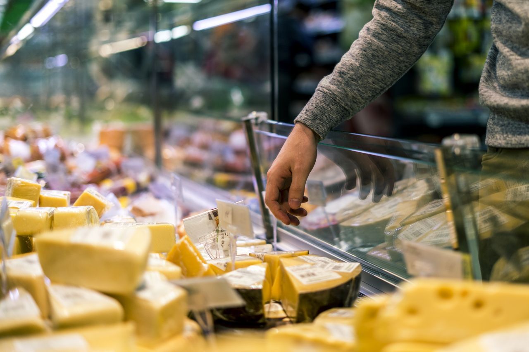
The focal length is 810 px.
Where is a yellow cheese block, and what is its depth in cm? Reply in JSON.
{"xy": [96, 257], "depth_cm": 95.6}
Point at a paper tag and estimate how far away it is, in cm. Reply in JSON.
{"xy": [53, 343], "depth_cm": 87.4}
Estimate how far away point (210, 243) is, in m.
1.26
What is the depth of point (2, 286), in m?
1.00
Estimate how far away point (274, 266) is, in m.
1.15
